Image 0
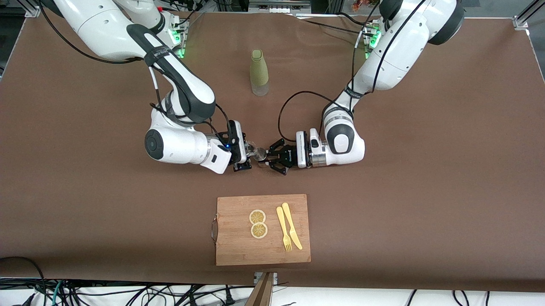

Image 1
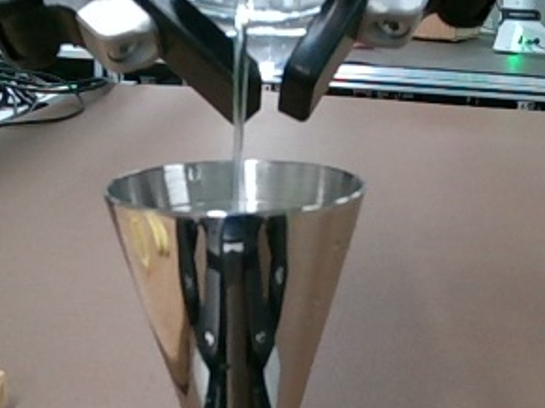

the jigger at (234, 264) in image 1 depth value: 11.4 cm
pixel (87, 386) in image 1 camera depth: 36.1 cm
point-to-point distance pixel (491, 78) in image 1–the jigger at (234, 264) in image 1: 185.4 cm
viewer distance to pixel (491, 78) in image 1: 184.7 cm
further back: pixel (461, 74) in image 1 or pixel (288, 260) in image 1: pixel (461, 74) in image 1
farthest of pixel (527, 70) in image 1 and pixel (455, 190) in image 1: pixel (527, 70) in image 1
